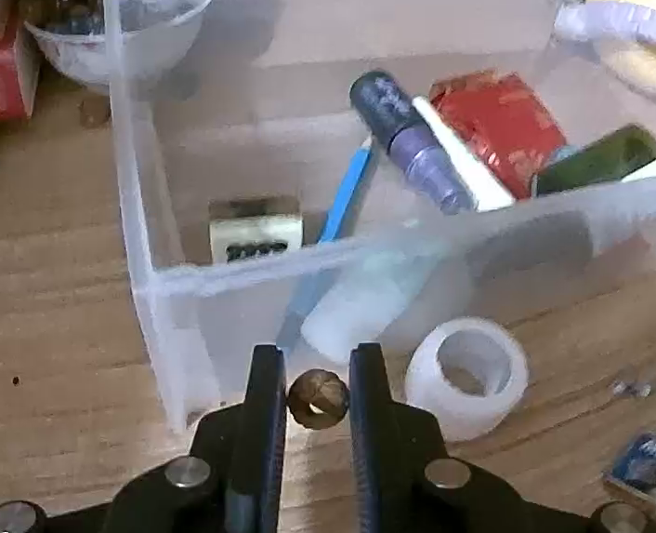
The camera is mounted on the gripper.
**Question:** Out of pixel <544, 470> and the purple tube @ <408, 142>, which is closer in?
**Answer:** Pixel <544, 470>, I think.

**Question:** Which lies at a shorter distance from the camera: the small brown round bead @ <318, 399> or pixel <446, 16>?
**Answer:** The small brown round bead @ <318, 399>.

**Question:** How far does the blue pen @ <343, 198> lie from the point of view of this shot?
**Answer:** Estimated at 9.6 inches.

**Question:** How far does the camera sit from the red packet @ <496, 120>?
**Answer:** It's roughly 10.8 inches from the lens.

